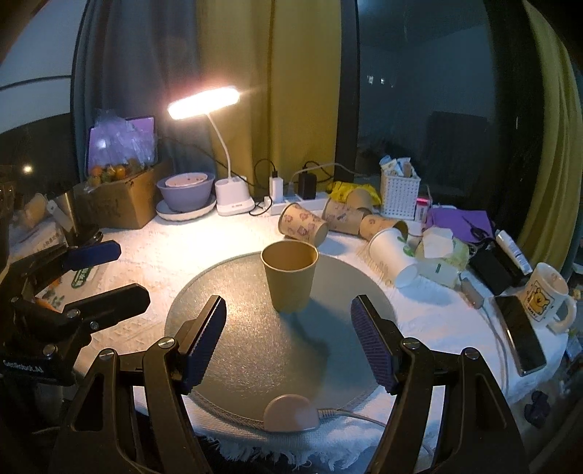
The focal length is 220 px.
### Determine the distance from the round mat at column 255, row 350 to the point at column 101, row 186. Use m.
about 0.537 meters

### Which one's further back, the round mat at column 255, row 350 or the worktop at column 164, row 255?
the worktop

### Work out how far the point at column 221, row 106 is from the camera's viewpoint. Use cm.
about 39.8 centimeters

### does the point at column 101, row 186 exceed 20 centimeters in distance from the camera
yes

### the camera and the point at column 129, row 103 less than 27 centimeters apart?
no

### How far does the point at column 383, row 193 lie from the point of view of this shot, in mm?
about 547 millimeters

